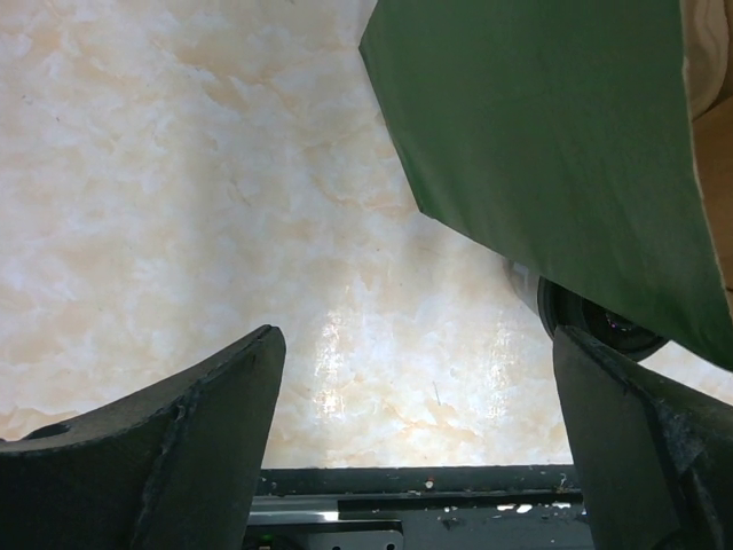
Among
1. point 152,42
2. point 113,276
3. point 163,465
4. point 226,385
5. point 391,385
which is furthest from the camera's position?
point 391,385

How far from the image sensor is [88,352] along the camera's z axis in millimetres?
332

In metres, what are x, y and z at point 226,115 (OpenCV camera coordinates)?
(-0.085, -0.098, 0.313)

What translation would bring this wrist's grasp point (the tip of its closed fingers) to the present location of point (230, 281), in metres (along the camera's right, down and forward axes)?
(-0.103, -0.015, 0.184)

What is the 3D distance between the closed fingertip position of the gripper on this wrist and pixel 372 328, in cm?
19.9

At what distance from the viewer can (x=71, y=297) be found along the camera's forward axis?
325 millimetres

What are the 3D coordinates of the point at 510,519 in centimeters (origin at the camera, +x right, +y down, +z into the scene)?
(11.5, 19.5, 38.3)

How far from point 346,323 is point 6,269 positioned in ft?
0.68

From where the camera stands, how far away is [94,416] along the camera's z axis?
88 mm

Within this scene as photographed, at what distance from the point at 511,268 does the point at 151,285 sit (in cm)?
24.0

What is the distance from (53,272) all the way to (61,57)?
4.95 inches

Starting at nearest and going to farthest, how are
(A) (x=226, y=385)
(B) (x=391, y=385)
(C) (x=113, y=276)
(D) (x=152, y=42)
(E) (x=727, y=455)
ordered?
(E) (x=727, y=455), (A) (x=226, y=385), (D) (x=152, y=42), (C) (x=113, y=276), (B) (x=391, y=385)

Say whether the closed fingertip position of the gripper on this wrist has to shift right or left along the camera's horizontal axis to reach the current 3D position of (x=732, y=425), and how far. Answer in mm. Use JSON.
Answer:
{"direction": "right", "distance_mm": 41}

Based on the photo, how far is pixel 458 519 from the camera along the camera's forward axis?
37.9 cm

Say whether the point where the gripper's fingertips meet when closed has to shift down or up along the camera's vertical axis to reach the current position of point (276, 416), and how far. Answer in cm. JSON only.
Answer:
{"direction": "down", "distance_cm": 7.9}

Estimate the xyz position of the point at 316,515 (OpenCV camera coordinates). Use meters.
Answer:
(-0.036, 0.176, 0.367)

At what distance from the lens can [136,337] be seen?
0.33 meters

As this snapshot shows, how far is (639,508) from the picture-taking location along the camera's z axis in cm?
8.7

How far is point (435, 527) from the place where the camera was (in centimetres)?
37.8

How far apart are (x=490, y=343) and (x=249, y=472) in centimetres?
26.2

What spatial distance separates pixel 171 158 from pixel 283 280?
3.96 inches

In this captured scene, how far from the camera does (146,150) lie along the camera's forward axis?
0.31 metres

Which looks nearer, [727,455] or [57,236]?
[727,455]

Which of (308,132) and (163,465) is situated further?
(308,132)

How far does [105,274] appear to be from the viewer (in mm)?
324

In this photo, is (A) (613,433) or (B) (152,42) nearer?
(A) (613,433)

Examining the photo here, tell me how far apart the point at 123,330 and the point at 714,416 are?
1.091 feet
